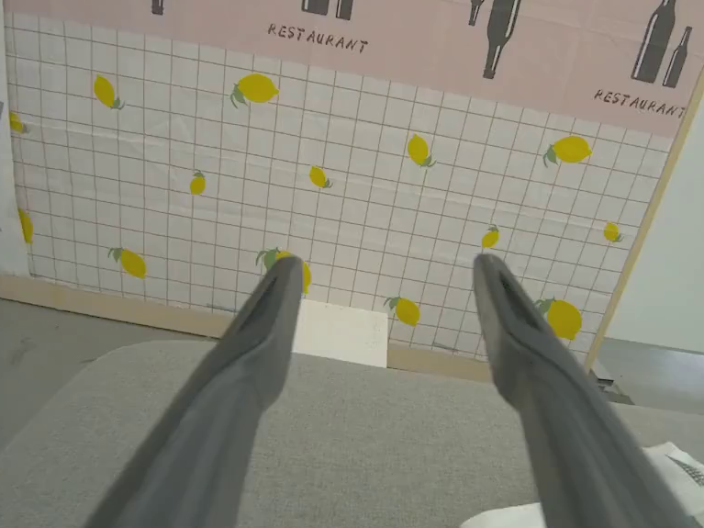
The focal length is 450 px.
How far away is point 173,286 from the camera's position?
992 mm

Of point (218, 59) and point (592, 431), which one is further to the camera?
point (218, 59)

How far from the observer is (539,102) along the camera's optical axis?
782mm

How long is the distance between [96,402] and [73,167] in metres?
0.68

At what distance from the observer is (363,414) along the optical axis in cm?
39.9

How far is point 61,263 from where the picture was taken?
3.235ft

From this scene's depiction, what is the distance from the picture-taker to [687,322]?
1.13 metres

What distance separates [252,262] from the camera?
0.95m

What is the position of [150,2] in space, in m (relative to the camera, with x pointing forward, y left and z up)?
(0.754, 0.345, 0.449)

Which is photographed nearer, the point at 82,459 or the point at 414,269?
the point at 82,459

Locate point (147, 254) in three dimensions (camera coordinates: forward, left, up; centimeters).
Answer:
(96.2, 43.0, 2.1)

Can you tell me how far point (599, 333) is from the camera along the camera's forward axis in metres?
0.96

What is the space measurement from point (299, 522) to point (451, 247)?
0.68m

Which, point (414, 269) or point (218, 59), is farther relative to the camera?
point (414, 269)

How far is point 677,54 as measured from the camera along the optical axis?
731mm

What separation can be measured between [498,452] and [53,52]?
0.95 metres

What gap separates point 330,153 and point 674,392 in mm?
1062

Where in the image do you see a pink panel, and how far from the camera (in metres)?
(318, 38), 0.762 metres
